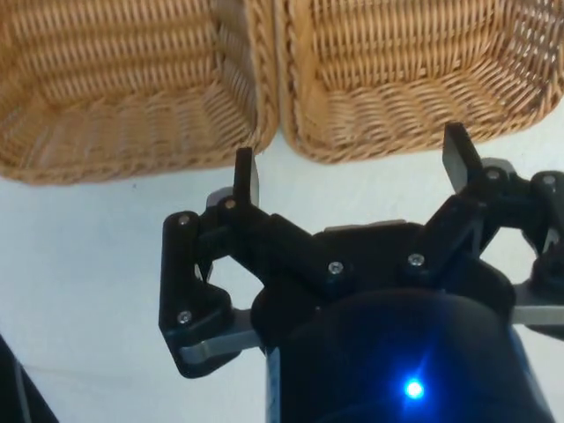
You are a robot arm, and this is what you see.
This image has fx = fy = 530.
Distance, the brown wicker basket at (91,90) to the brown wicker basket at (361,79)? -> 0.193 meters
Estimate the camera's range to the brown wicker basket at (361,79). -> 0.388 meters
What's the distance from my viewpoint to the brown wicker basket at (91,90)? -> 0.382 meters
